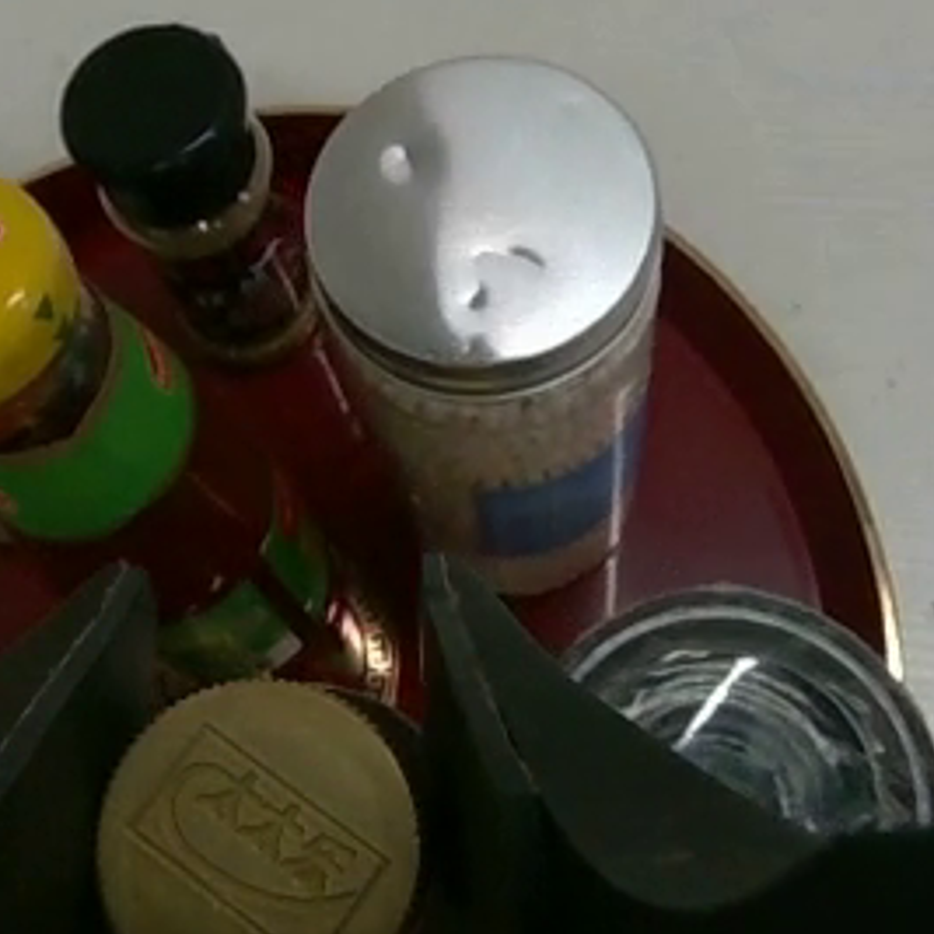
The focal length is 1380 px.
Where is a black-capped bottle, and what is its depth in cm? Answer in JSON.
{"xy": [159, 124], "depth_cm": 29.1}
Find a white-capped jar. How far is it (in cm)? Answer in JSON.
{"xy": [484, 201], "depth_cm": 22.2}
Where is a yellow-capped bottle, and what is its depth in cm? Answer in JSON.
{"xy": [71, 418], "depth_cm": 20.8}
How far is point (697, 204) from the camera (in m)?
0.384
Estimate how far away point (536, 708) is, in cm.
9.9
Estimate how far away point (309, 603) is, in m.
0.315
